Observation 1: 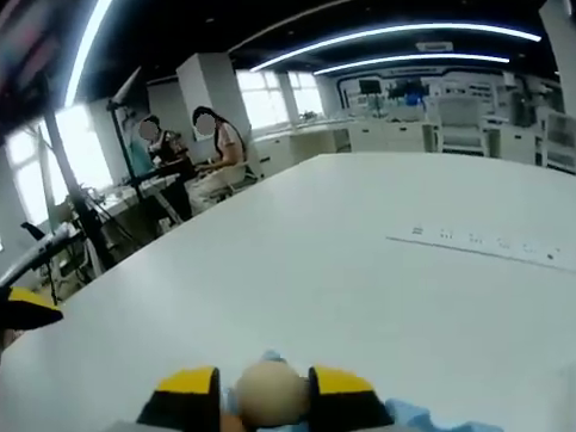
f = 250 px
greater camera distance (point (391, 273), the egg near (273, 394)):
point (391, 273)
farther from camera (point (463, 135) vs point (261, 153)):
point (261, 153)
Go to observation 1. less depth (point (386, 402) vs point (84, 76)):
point (386, 402)
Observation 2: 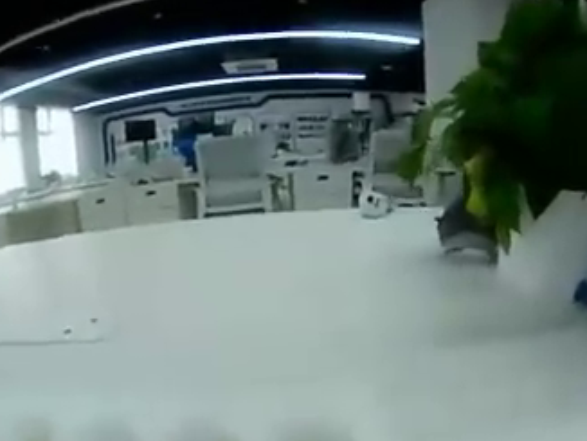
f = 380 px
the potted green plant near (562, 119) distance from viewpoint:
0.25 metres
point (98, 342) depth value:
0.32 metres
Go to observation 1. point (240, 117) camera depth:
4.17 metres
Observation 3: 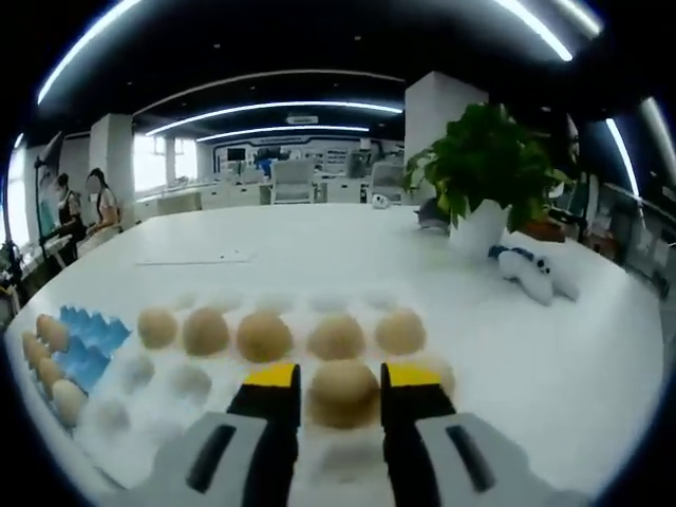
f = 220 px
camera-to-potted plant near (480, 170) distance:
0.31 metres
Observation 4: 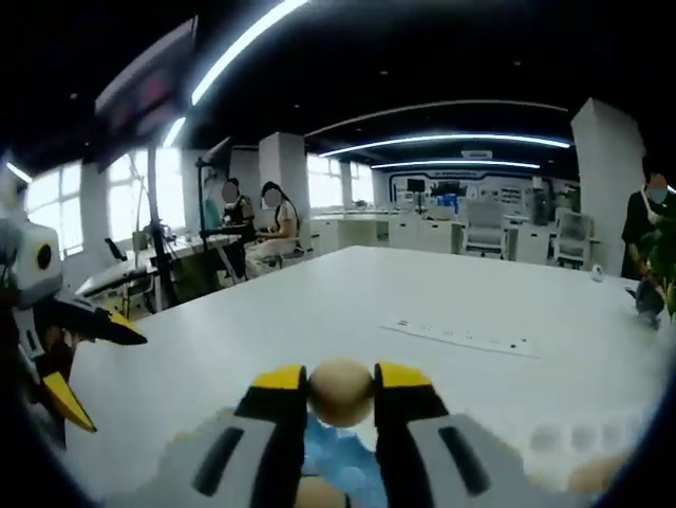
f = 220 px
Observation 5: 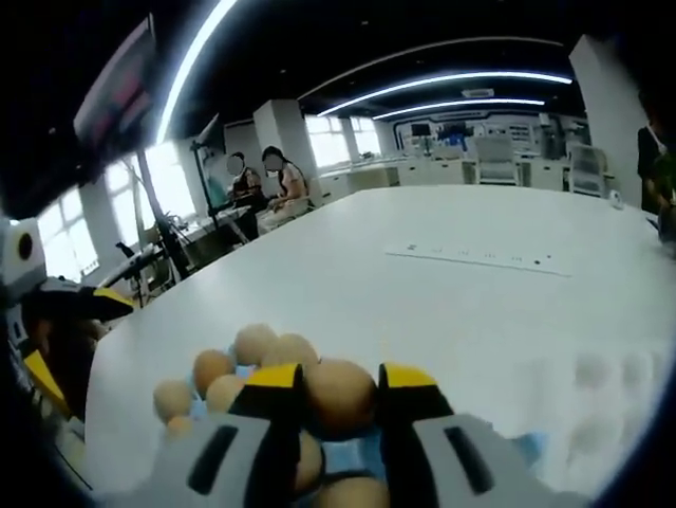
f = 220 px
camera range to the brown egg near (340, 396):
0.09 metres
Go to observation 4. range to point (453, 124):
3.40 metres
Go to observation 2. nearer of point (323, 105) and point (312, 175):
point (312, 175)
